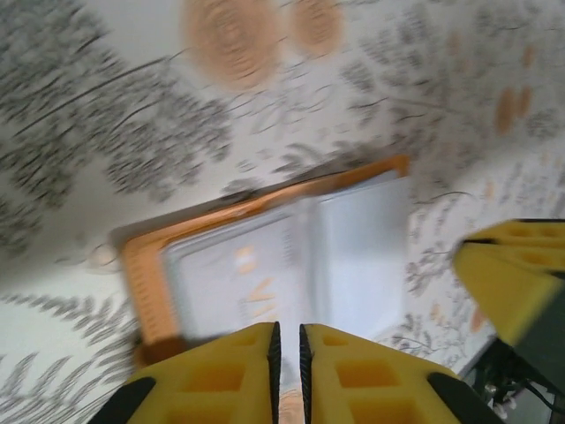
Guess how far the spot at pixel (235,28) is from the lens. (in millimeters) It's 126 millimeters away.
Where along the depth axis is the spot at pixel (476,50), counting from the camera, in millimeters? 238 millimeters from the camera.
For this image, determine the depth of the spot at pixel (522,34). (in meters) It's about 0.278 meters away.
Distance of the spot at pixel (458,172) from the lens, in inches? The spot at pixel (458,172) sits about 10.2 inches away.
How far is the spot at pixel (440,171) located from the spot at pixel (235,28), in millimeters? Estimated: 176 millimeters.
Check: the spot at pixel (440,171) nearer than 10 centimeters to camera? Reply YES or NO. NO
